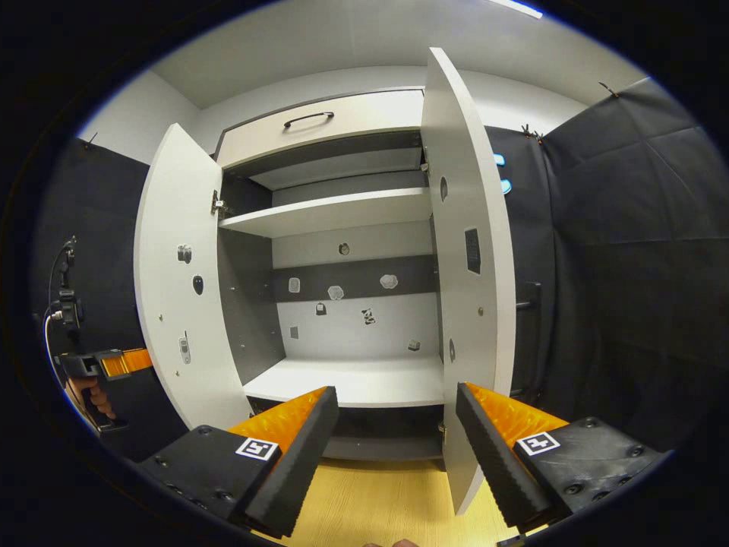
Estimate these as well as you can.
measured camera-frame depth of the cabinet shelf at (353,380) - 20 inches
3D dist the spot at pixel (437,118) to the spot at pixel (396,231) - 17 inches
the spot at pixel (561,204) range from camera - 28 inches
